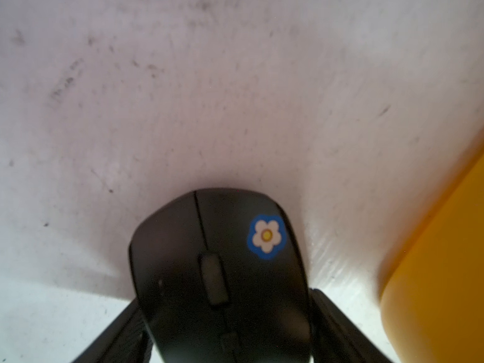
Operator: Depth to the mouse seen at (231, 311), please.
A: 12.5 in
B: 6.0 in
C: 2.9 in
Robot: C
